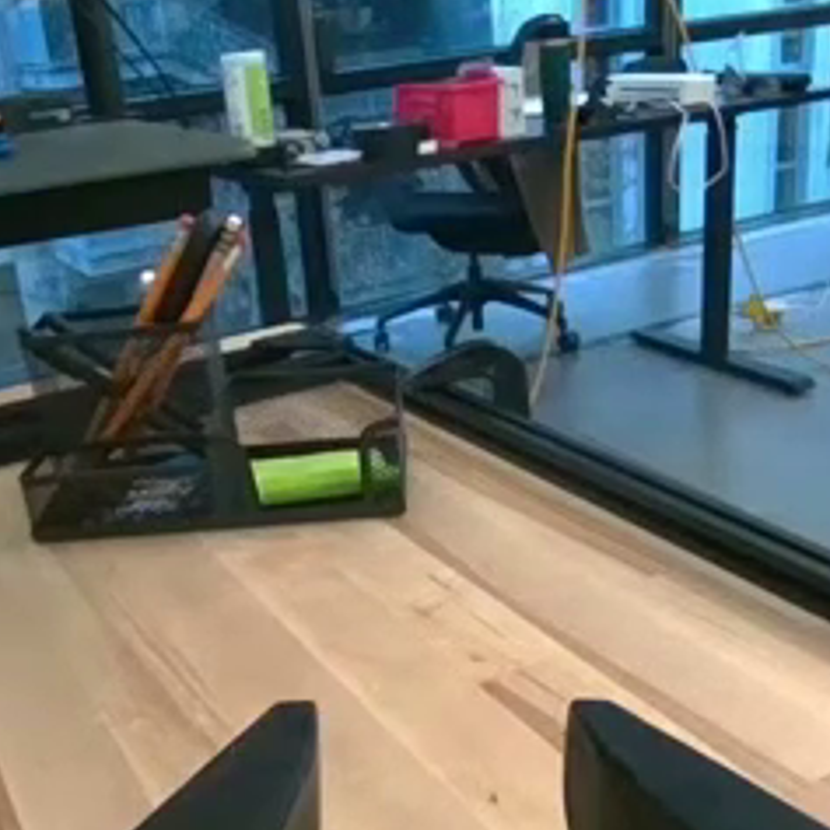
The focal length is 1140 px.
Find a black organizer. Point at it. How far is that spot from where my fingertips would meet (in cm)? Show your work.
Where the fingertips would meet: pixel (467, 740), depth ≈ 10.9 cm
Black organizer: pixel (162, 481), depth ≈ 61.6 cm
Forward = object depth - fingertip depth = 61.6 - 10.9 = 50.7 cm
Right of the fingertips ≈ -11.6 cm
Down from the fingertips ≈ -5.4 cm
Total distance = √(forward² + right² + down²) = √(50.7² + (-11.6)² + (-5.4)²) = 52.3 cm
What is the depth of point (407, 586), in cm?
52.2
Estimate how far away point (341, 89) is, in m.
3.68
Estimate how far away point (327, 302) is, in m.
3.52
